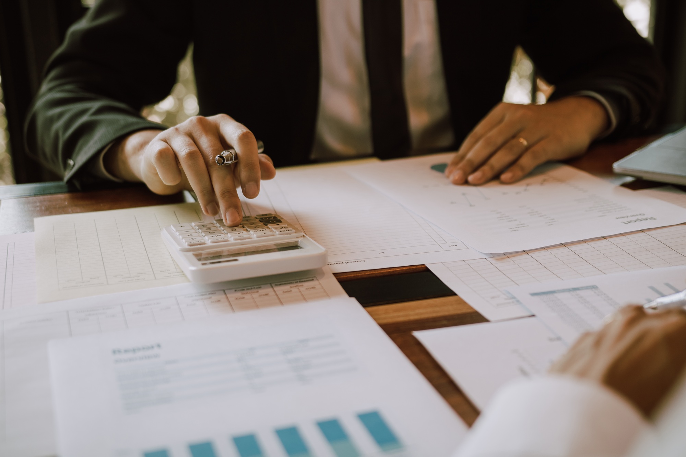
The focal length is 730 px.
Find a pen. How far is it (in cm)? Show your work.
Pixel: (234, 156)
Edges: (214, 161), (263, 145)
Apparent size = √((263 − 214)² + (161 − 145)²) = 52 px
Physical size ≈ 4.3 cm
Distance = focal length × physical size / apparent size = 730 × 4.3 / 52 = 60.4 cm
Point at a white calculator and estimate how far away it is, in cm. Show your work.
Pixel: (241, 249)
Edges: (164, 243), (325, 249)
Apparent size = √((325 − 164)² + (249 − 243)²) = 161 px
Physical size ≈ 12.0 cm
Distance = focal length × physical size / apparent size = 730 × 12.0 / 161 = 54.4 cm
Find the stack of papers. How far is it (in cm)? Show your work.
Pixel: (249, 387)
Edges: (53, 387), (444, 401)
Apparent size = √((444 − 53)² + (401 − 387)²) = 391 px
Physical size ≈ 22.4 cm
Distance = focal length × physical size / apparent size = 730 × 22.4 / 391 = 41.8 cm
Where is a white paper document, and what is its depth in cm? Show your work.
Pixel: (354, 221)
Edges: (261, 186), (485, 256)
Apparent size = √((485 − 261)² + (256 − 186)²) = 235 px
Physical size ≈ 20.9 cm
Distance = focal length × physical size / apparent size = 730 × 20.9 / 235 = 64.9 cm
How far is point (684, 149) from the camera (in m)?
0.74
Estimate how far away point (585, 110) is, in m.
0.87
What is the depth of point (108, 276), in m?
0.54
